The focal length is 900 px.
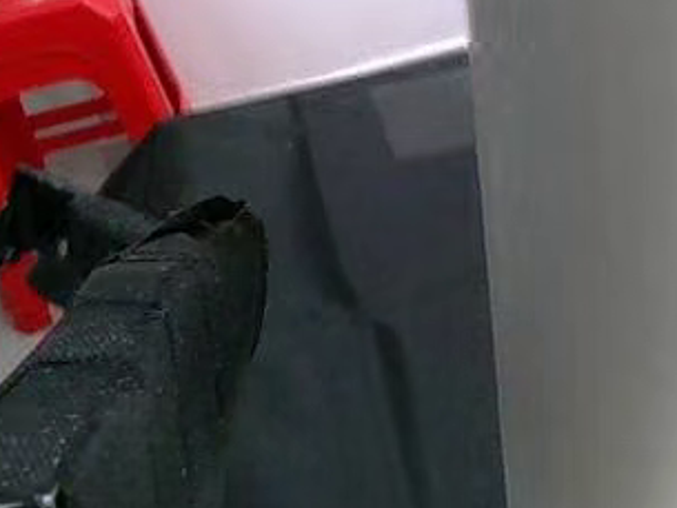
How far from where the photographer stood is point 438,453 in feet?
0.897

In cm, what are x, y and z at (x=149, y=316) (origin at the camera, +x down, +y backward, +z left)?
(0.5, -7.7, 1.5)

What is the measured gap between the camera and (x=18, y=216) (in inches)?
9.76

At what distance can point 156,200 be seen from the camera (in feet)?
1.245

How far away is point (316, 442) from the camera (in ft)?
0.927

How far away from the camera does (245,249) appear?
99 mm

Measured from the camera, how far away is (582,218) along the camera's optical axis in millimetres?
84

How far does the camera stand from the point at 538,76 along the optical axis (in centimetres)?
8.1

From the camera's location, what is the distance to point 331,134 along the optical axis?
1.333 feet

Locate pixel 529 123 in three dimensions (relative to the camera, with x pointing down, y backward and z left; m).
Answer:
(-0.013, -0.083, -0.018)

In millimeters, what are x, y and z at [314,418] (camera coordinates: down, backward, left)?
(50, -289, 7)

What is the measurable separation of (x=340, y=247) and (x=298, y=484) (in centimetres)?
10.1

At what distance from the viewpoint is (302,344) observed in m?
0.310

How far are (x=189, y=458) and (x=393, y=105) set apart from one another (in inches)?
13.67
